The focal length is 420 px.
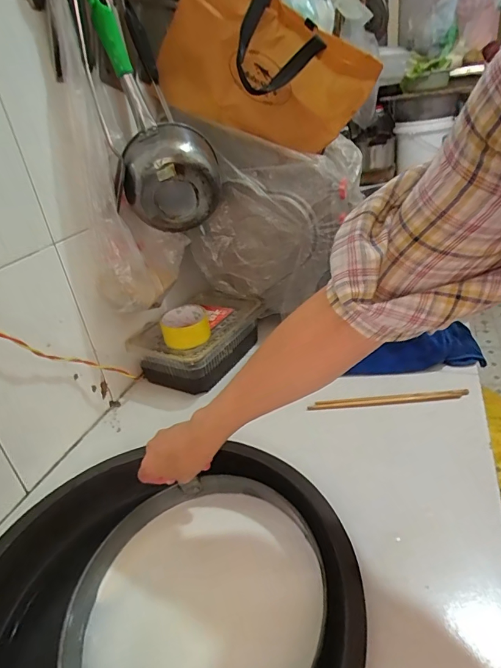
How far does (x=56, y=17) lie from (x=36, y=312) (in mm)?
395

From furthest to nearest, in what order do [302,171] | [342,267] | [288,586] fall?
1. [302,171]
2. [288,586]
3. [342,267]

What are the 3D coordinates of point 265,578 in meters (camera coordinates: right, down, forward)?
(0.018, 0.286, 0.492)

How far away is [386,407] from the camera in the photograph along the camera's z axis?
2.125 ft

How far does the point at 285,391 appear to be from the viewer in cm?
42.6

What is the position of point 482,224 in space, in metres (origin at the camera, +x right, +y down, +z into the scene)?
(0.152, -0.072, 0.269)

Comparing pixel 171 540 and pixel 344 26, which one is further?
pixel 344 26

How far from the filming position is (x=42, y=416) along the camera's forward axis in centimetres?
61.5

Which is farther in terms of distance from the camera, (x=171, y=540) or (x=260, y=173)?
(x=260, y=173)

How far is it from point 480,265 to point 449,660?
0.335 m

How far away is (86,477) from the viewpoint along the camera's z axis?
1.884ft

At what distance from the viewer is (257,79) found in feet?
2.503

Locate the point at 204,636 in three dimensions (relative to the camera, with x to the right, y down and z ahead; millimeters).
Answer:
(-50, 331, 461)

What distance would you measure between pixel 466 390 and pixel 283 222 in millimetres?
422

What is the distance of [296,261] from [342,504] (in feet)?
1.499

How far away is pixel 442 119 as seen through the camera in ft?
6.474

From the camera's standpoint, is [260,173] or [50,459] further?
[260,173]

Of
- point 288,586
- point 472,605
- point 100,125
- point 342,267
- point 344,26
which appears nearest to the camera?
point 342,267

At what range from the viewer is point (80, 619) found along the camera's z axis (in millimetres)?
473

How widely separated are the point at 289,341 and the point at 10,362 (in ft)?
1.278

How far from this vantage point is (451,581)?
0.411 metres

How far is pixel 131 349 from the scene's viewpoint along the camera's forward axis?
76.3 centimetres

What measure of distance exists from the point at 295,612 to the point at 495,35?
2783mm
